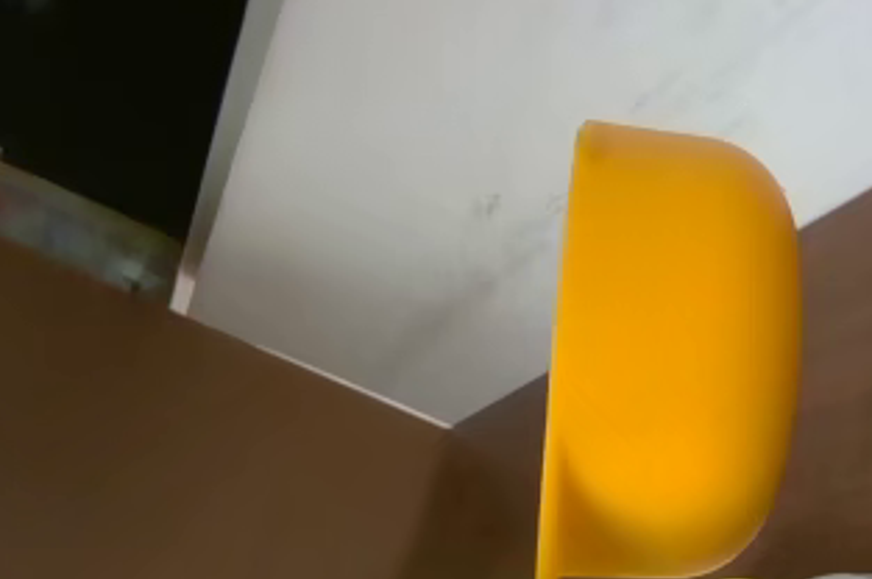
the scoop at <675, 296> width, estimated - 0.029 m
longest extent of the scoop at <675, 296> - 0.055 m
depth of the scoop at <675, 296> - 0.103 m
